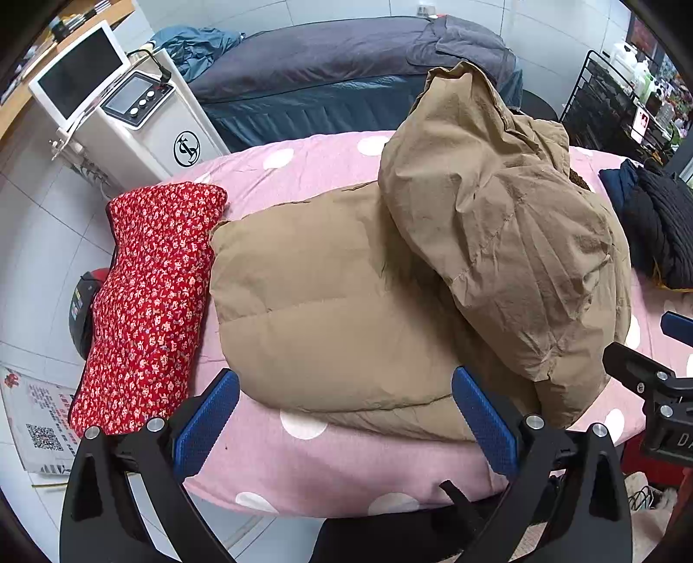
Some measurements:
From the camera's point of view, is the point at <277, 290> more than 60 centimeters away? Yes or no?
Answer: No
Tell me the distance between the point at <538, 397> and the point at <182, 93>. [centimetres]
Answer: 122.2 centimeters
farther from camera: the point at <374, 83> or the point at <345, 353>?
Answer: The point at <374, 83>
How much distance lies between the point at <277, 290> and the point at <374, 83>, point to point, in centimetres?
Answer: 94.7 centimeters
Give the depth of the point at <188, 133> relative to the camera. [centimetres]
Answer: 74.0 centimeters
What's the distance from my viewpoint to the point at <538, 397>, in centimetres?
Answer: 19.5 centimeters
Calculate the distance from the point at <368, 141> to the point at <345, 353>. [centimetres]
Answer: 45.3 centimeters
